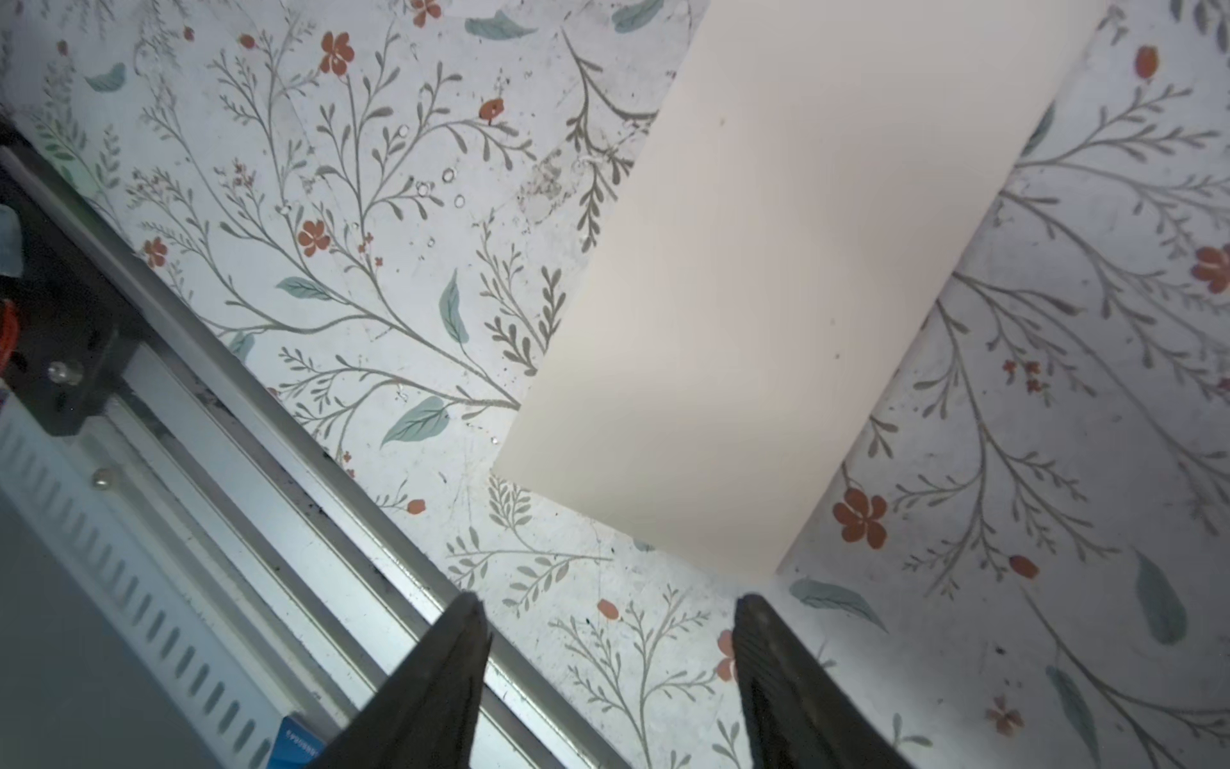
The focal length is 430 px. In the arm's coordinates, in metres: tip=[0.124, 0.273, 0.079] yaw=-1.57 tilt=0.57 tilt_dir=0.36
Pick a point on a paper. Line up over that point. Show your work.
Paper: at (847, 116)
Spot straight below the gripper: (648, 531)
Gap right in the picture ≈ 0.064 m
Gap up in the picture ≈ 0.123 m
Picture right, in the arm's axes = (cos(yaw), sin(yaw)) = (cos(-1.57), sin(-1.57)) = (0.001, -1.000)
Picture up, in the arm's axes = (-sin(yaw), cos(yaw)) = (1.000, 0.001)
Move = gap right · picture right + gap up · picture up = 0.064 · (0.001, -1.000) + 0.123 · (1.000, 0.001) = (0.123, -0.064) m
Target = tip + move = (0.124, 0.273) + (0.123, -0.064) = (0.247, 0.209) m
Length of the move = √(0.123² + (-0.064)²) = 0.139 m
Already lined up (within 0.02 m)? 0.139 ≥ 0.02, so no
